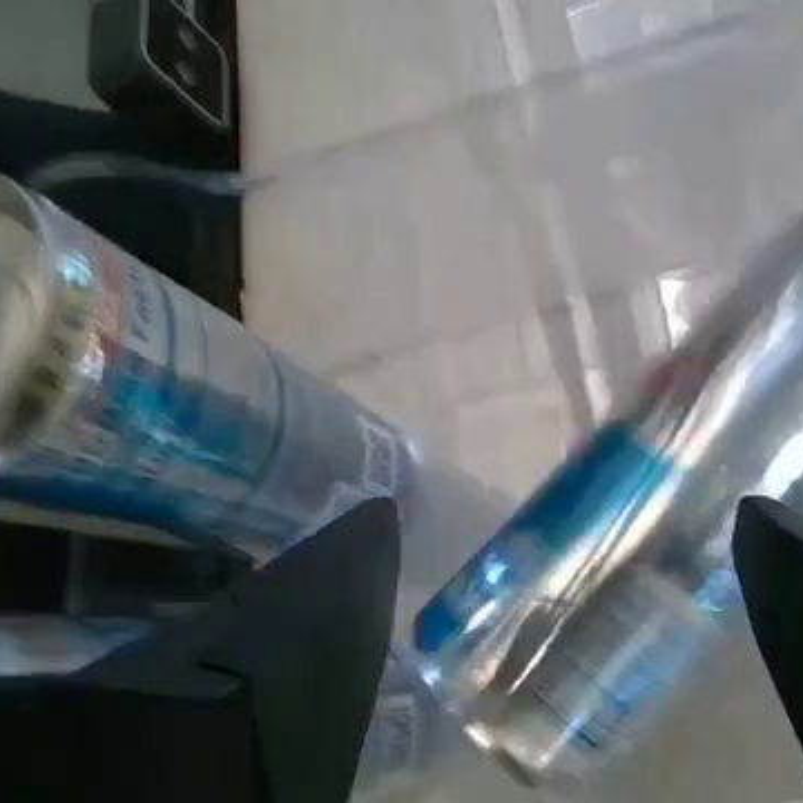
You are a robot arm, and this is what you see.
Q1. The can @ (21,387) is the target. How far do I shift sideways and vertically to align? In centimetres, please. Answer in a sentence.
A1. Adjust 8.1 centimeters left and 2.1 centimeters up.

Q2. What is the distance between the camera and the can @ (21,387)? In centimetres, please. Tell me briefly.
A2. Maybe 10.4 centimeters.

